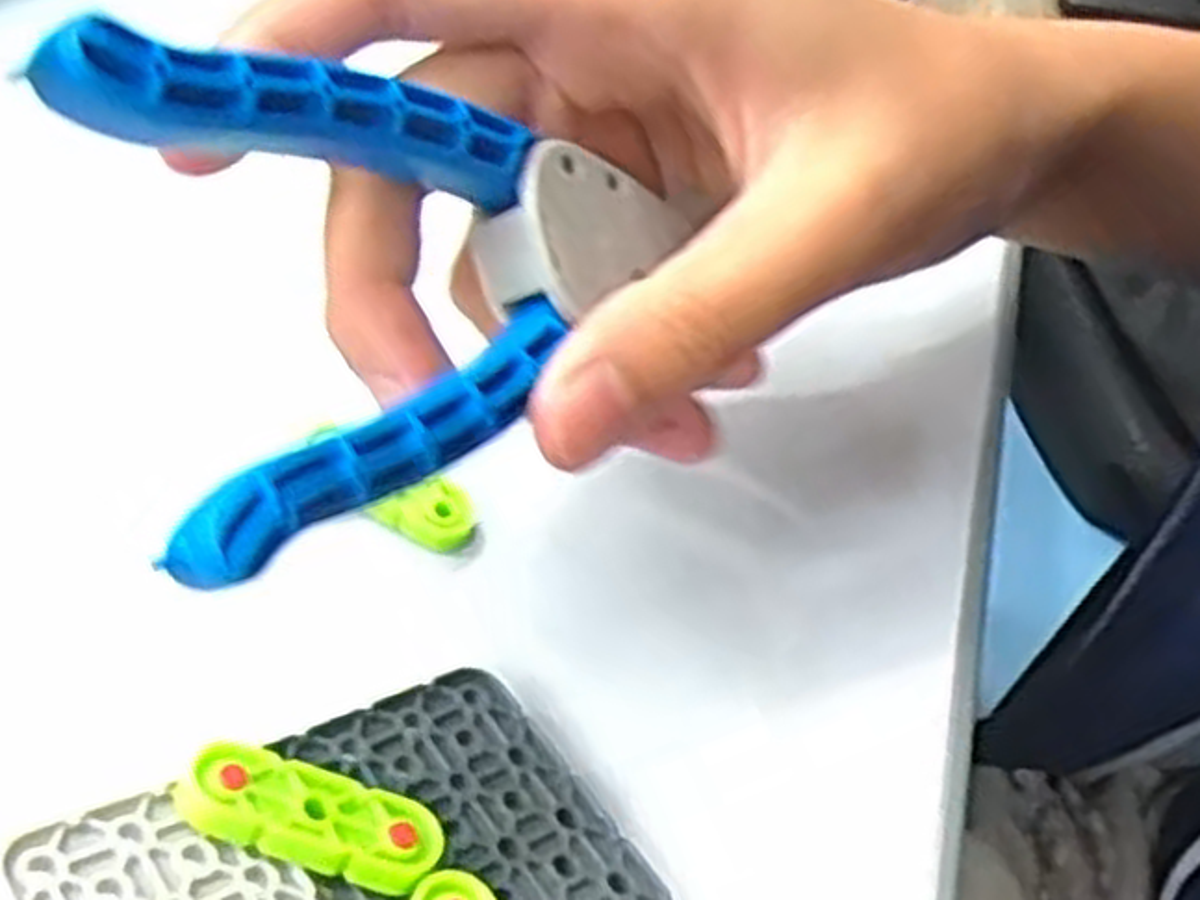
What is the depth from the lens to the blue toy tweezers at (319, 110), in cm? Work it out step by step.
Edges: (25, 67), (691, 227)
True size parallel to the image plane: about 9.9 cm
Size in pixels = sqrt((691 - 25)^2 + (227 - 67)^2) = 685 px
Focal length: about 1370 px
Distance = focal length * true size / size in pixels = 1370 * 9.9 / 685 = 19.8 cm
